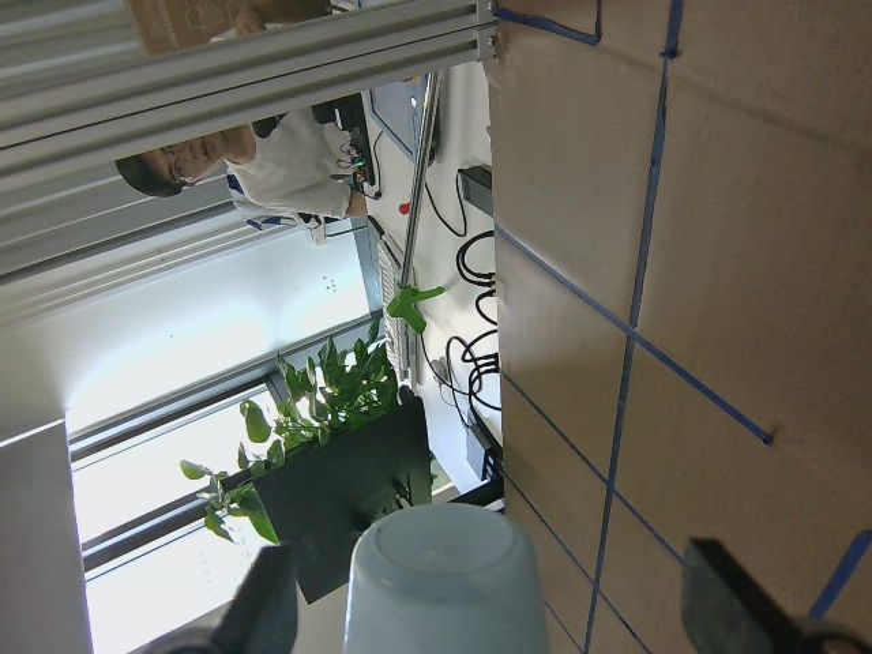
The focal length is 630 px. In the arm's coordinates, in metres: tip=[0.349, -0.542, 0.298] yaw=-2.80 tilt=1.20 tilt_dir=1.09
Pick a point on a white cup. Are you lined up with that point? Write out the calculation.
White cup: pixel (443, 572)
Where the gripper would land if lowered vertically: right of the picture
Offset right in the picture ≈ -0.016 m
Offset up in the picture ≈ -0.039 m
Picture right, in the arm's axes = (cos(yaw), sin(yaw)) = (cos(-2.80), sin(-2.80)) = (-0.942, -0.335)
Picture up, in the arm's axes = (-sin(yaw), cos(yaw)) = (0.335, -0.942)
Move = offset right × picture right + offset up × picture up = -0.016 × (-0.942, -0.335) + (-0.039) × (0.335, -0.942) = (0.002, 0.042) m
Target = tip + move = (0.349, -0.542) + (0.002, 0.042) = (0.351, -0.500) m
Distance to move = √(0.002² + 0.042²) = 0.042 m
Lined up (within 0.02 m)? 0.042 ≥ 0.02, so no
